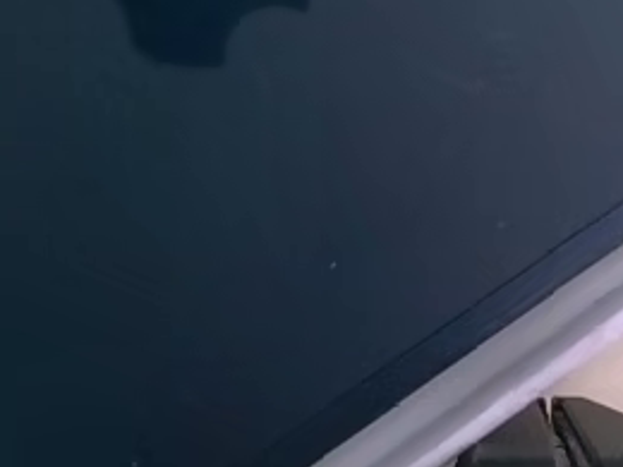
What is the distance between the camera and pixel (111, 434), in inches? Answer in JSON. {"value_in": 3.3}
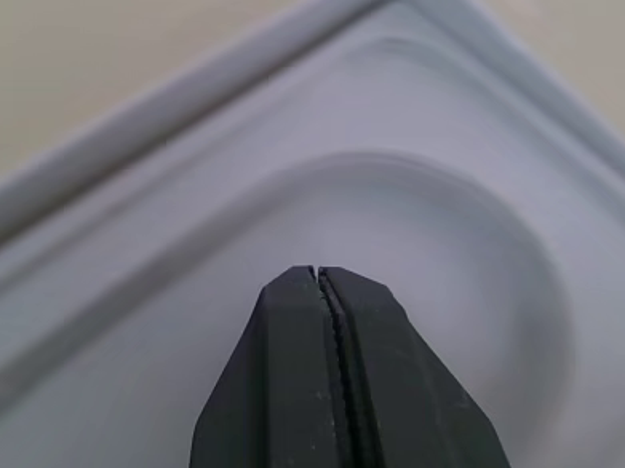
What is the distance between the camera and pixel (379, 392), in inches? Answer in JSON. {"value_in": 2.5}
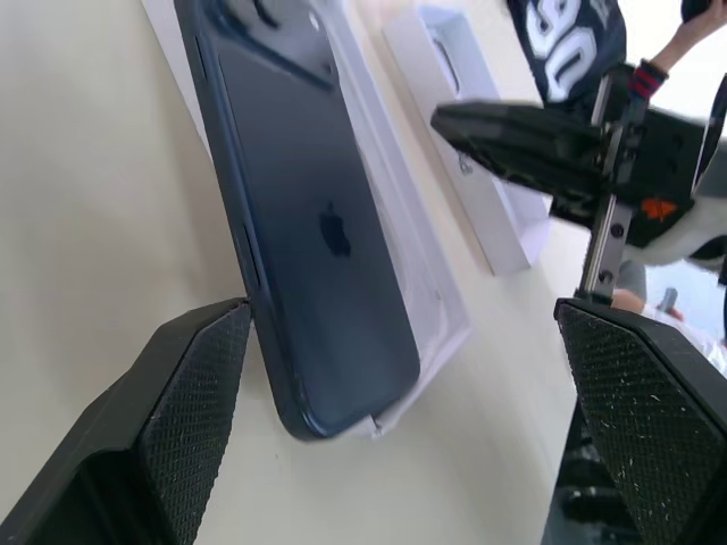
What is the distance between the camera and pixel (482, 474), in inches? Answer in JSON. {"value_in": 9.2}
